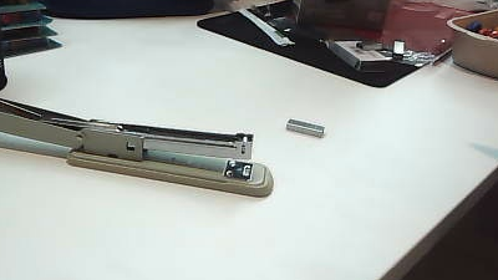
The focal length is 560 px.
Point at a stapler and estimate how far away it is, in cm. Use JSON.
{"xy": [207, 159], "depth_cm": 44.4}
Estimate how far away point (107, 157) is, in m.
0.44
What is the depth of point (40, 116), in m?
0.45
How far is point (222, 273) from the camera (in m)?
0.35
